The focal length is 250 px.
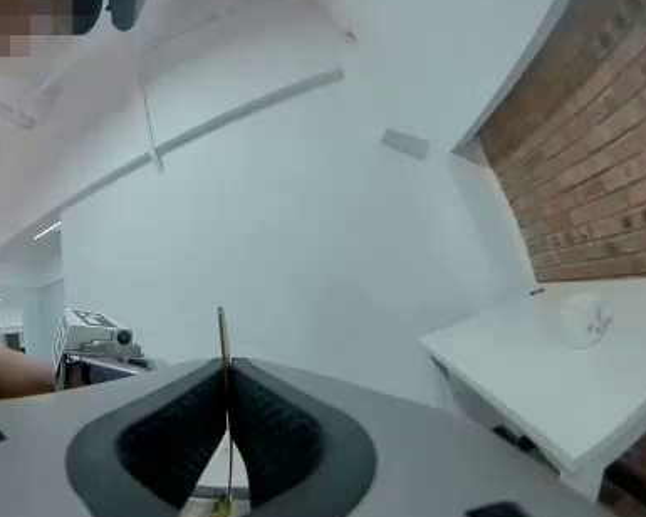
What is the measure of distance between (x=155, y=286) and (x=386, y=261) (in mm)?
1257

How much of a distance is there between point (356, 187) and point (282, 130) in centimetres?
52.9

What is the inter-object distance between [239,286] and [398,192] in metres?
0.922

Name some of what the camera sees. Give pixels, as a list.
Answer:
- cup [583,316]

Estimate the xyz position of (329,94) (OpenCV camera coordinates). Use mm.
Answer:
(88, -939, 1354)

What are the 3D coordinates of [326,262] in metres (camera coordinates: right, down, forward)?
(0.017, 0.020, 1.245)

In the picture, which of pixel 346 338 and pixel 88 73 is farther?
pixel 88 73

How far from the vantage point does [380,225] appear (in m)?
1.259

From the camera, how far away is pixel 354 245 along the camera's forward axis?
1251 mm

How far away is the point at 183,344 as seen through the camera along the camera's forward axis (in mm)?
1209

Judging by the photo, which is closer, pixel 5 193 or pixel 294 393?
pixel 294 393

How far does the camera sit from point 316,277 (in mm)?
1238

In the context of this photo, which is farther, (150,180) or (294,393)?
(150,180)

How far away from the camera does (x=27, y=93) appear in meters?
1.114

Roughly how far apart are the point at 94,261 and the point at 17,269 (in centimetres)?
169.8

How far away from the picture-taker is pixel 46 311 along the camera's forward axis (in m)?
1.468

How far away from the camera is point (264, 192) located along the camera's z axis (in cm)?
129.2

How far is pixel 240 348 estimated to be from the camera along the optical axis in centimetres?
120.6
